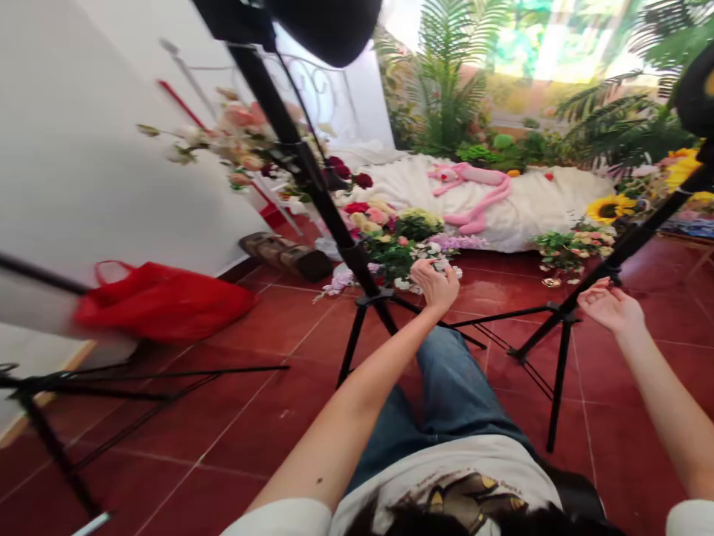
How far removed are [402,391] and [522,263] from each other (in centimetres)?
145.7

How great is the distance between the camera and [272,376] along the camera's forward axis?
1376mm

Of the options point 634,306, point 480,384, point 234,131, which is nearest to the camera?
point 634,306

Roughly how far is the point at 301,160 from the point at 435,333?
544 millimetres

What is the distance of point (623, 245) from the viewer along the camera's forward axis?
0.889ft

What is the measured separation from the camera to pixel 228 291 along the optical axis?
163.9cm

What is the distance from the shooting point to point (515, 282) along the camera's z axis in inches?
57.71

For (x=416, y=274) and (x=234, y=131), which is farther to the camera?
(x=234, y=131)

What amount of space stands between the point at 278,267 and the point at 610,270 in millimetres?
1827

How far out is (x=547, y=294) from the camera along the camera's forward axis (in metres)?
1.224

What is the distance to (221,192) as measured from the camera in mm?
1629

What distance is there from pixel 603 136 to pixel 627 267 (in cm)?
179.7

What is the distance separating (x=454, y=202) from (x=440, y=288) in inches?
50.51

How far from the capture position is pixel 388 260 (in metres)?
1.290

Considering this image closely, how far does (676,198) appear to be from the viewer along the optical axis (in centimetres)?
17.5

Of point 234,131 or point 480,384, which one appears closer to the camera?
point 480,384

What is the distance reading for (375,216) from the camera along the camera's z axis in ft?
4.629

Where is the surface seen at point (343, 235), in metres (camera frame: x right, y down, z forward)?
(-0.021, -0.077, 0.492)

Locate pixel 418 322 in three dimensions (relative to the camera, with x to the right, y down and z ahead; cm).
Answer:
(9.5, 12.4, 41.0)

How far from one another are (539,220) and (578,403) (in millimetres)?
1286

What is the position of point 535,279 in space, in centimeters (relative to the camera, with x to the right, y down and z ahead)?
(118.4, 11.5, 137.6)

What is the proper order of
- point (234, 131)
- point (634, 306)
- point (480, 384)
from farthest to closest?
point (234, 131)
point (480, 384)
point (634, 306)
